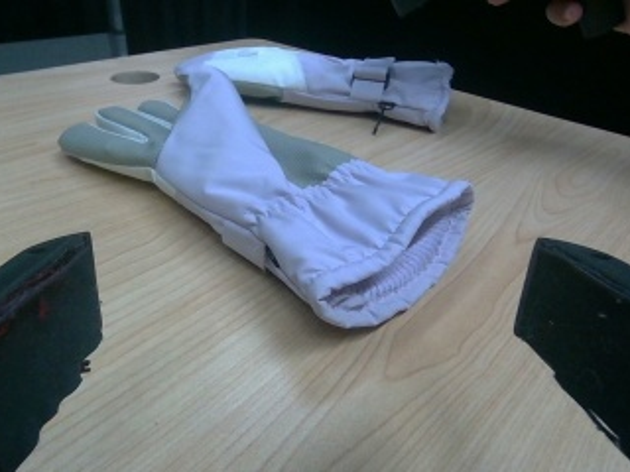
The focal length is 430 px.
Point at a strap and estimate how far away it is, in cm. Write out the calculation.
Location: (371, 75)
Edges: (353, 72), (387, 82)
Size in the image = √((387 - 353)² + (82 - 72)²) = 35 px
True size ≈ 2.9 cm
Distance from the camera = focal length · true size / size in the image = 430 · 2.9 / 35 = 35.6 cm
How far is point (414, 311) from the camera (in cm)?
18.4
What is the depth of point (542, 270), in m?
0.082
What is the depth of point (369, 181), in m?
0.208
